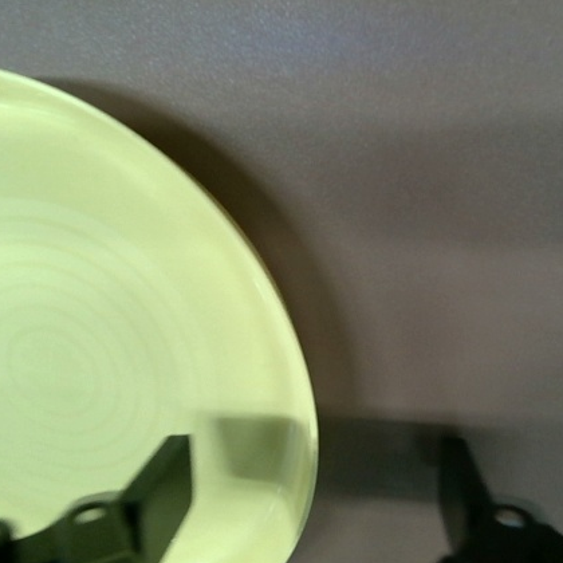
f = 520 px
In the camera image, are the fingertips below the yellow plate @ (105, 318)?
yes

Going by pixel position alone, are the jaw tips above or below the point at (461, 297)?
below

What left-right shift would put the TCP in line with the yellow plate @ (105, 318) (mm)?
62 left

